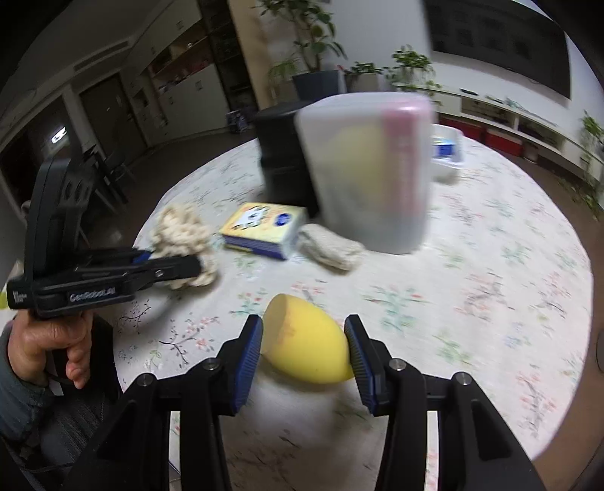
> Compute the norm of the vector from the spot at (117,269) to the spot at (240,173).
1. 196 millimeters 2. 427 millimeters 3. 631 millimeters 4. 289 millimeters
4
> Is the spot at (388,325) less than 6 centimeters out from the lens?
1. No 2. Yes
1
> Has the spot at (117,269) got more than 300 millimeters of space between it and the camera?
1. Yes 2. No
2
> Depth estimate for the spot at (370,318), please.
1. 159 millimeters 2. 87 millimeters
1
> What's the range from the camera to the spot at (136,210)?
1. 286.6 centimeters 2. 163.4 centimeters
2
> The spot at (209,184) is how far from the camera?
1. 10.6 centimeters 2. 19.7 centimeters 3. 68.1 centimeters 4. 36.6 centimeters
4
